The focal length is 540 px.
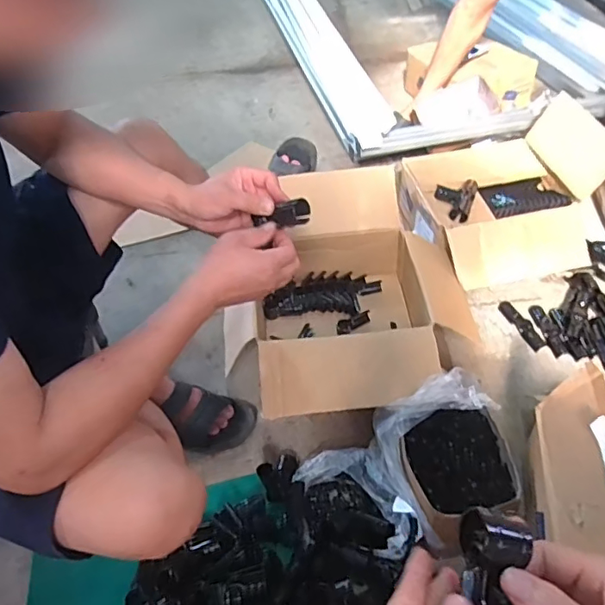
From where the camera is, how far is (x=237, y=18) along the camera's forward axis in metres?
2.411

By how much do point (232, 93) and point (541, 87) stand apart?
1.033 m

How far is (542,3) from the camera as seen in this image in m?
1.710

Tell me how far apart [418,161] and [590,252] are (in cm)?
43.4

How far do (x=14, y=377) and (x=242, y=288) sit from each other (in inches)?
10.16

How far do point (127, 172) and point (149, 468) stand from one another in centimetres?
41.4

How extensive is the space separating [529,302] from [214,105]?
1266 millimetres

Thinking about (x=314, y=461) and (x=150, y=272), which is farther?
(x=150, y=272)

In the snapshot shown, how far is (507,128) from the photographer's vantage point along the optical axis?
1388 millimetres

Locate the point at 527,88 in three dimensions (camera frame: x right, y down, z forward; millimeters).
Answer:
(681, -650, 1626)

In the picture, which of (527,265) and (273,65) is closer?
(527,265)

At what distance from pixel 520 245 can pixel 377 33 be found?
1.419 metres

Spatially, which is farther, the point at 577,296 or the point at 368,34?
the point at 368,34

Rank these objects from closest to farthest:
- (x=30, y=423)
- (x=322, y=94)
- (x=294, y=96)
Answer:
(x=30, y=423) < (x=322, y=94) < (x=294, y=96)

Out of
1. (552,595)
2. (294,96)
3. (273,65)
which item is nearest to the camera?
(552,595)

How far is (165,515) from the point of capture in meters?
0.543

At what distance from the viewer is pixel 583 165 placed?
1271 mm

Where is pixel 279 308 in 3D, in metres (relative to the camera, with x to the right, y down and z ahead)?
(-0.048, 0.012, 1.132)

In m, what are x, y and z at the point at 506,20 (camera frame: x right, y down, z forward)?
(0.683, -0.946, 1.797)

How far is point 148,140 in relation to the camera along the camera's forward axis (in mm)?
866

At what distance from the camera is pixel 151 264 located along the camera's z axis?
4.250 ft

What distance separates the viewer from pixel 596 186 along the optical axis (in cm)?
126.0

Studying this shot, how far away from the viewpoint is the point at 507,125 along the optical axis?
4.570ft
